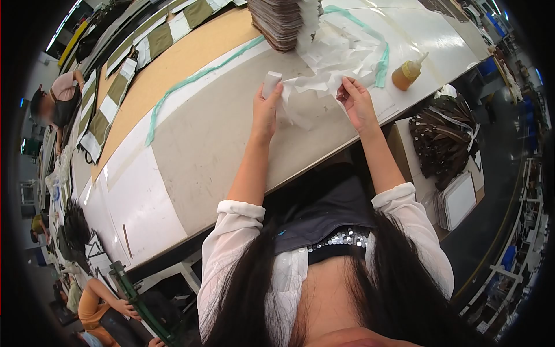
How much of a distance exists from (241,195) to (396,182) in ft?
1.149

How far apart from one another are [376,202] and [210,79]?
0.577 metres

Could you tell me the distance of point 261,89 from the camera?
35.6 cm

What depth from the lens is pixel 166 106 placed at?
1.500 feet

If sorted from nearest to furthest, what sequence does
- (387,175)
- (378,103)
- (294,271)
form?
(294,271) < (387,175) < (378,103)

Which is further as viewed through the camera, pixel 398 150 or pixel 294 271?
pixel 398 150

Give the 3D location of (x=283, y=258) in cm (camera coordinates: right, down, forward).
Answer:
(-0.4, 13.5, 25.8)

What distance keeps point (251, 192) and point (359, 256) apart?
0.248 metres

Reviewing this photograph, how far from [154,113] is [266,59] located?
406 millimetres

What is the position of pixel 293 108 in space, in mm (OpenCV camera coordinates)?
(19, -164, 437)

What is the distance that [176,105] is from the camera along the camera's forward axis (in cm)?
45.4

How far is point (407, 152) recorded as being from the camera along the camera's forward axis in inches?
17.36

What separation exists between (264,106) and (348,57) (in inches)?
11.69

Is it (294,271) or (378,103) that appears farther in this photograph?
(378,103)

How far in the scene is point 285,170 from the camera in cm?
43.1

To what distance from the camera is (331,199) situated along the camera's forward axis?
0.592m

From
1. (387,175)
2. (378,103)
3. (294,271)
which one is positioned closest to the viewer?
(294,271)

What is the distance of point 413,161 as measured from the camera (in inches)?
17.25

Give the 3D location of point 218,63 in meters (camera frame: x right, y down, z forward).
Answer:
(-0.208, -0.333, 0.443)

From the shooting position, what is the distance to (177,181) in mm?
440

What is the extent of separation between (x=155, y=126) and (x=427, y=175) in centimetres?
88.5

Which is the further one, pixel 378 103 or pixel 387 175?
pixel 378 103

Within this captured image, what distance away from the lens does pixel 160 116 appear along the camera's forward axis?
455 millimetres
